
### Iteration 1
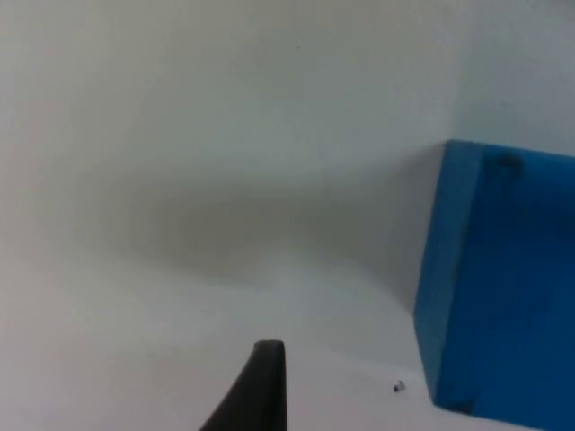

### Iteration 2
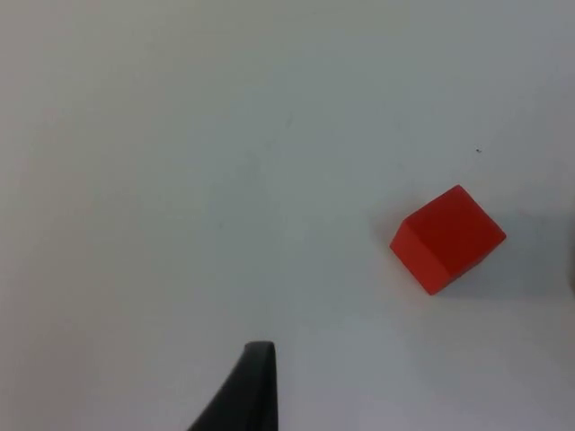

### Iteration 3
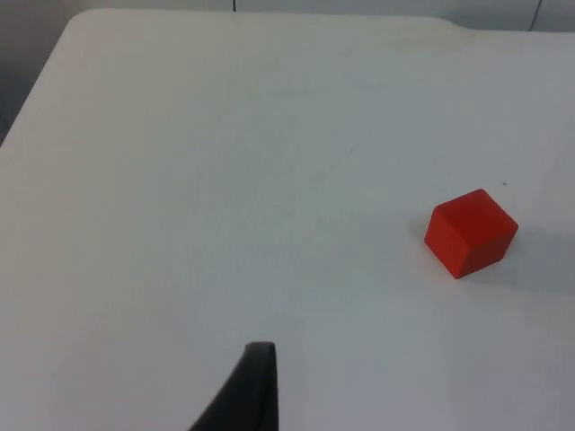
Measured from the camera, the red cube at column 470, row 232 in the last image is 44.4 centimetres away.
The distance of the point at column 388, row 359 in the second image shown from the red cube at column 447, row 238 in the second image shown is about 9.1 centimetres.
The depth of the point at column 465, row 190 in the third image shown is 54.3 centimetres.
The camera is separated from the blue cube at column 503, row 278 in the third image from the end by 10.2 centimetres.
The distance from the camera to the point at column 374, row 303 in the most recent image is 45.8 centimetres.
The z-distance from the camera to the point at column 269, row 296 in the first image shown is 16.4 centimetres.
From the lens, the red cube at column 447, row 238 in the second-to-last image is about 36.0 centimetres away.
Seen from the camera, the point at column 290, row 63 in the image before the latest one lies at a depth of 48.3 centimetres.
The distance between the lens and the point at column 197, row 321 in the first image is 16.9 centimetres.
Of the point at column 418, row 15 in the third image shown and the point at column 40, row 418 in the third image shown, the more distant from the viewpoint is the point at column 418, row 15 in the third image shown.
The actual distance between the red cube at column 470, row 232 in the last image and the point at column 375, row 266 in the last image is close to 8.6 centimetres.
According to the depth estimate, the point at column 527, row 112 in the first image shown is 14.2 centimetres from the camera.
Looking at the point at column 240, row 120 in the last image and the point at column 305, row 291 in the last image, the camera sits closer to the point at column 305, row 291 in the last image.
